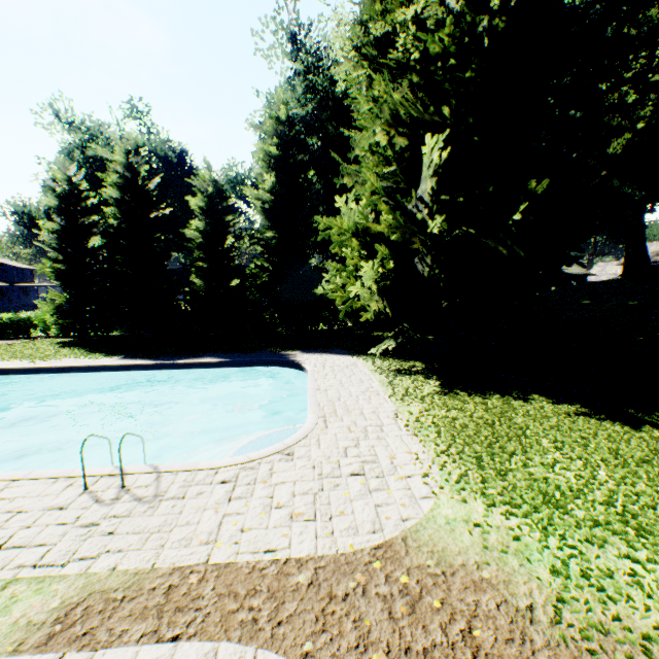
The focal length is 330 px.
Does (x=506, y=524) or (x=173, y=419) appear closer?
(x=506, y=524)

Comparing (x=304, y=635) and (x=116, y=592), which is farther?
(x=116, y=592)

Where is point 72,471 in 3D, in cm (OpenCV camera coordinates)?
(-526, 290, 675)

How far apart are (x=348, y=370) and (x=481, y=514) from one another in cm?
928

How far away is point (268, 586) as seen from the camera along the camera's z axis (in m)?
4.14

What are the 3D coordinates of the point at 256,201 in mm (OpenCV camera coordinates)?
(-5212, -9204, 23656)

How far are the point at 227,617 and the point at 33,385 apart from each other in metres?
18.1

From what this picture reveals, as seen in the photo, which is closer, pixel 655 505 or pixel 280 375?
pixel 655 505

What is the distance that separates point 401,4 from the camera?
14016 millimetres

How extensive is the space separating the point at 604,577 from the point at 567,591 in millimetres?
647

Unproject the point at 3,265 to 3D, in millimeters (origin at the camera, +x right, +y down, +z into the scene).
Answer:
(-60364, -11920, 61031)

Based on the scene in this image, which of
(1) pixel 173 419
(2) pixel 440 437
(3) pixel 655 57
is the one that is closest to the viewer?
(2) pixel 440 437

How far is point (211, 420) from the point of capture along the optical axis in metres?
14.6

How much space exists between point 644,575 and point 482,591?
2092 mm

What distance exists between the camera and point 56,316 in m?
23.6

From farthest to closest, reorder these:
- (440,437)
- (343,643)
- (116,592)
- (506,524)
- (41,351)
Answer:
1. (41,351)
2. (440,437)
3. (506,524)
4. (116,592)
5. (343,643)

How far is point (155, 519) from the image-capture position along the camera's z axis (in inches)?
211

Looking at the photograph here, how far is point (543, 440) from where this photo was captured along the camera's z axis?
25.6 feet

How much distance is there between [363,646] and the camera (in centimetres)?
344

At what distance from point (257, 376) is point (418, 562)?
13.3m

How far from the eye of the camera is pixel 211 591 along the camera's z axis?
4082 millimetres

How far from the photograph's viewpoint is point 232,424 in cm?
1400

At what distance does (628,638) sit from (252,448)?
662 cm
